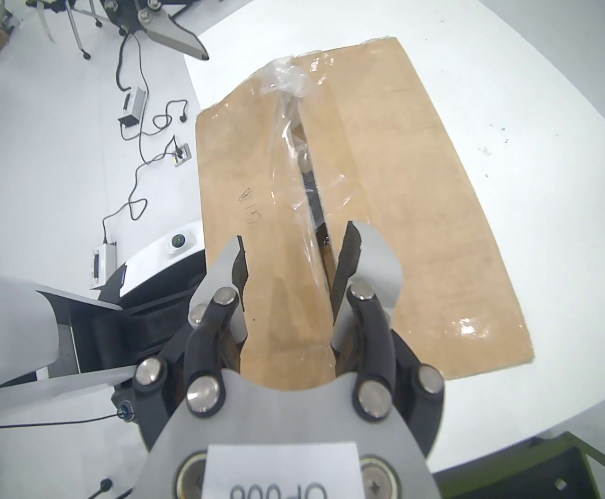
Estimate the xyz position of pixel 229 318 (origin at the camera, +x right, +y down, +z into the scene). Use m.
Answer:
(-0.022, 0.027, 0.080)

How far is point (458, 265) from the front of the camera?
0.518 ft

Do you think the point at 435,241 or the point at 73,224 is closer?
the point at 435,241

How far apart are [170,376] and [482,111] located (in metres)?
0.49

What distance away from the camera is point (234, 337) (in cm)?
8.0

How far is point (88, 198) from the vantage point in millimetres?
1440

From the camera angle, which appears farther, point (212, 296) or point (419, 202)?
point (419, 202)

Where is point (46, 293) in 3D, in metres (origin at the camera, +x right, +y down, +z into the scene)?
(-0.537, 0.109, 0.463)

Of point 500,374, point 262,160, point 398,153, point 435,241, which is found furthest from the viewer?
point 500,374

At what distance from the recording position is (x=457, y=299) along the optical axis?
15.3 centimetres

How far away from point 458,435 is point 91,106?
8.479 feet

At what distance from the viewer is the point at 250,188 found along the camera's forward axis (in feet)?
0.72

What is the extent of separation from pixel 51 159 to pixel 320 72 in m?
2.42

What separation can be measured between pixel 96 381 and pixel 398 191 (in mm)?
699

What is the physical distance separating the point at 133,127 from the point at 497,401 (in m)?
2.02

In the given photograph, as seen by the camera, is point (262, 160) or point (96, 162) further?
point (96, 162)

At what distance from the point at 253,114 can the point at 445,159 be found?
18.9 cm

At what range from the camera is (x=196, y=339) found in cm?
7.1

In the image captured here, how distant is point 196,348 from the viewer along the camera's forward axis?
0.07 meters

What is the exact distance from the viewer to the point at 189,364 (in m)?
0.06

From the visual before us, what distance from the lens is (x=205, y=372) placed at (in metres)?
0.06

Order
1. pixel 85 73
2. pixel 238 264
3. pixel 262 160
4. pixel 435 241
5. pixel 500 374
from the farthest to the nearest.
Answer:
pixel 85 73, pixel 500 374, pixel 262 160, pixel 435 241, pixel 238 264

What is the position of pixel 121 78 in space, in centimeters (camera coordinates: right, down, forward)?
(-129.2, -125.0, 160.7)
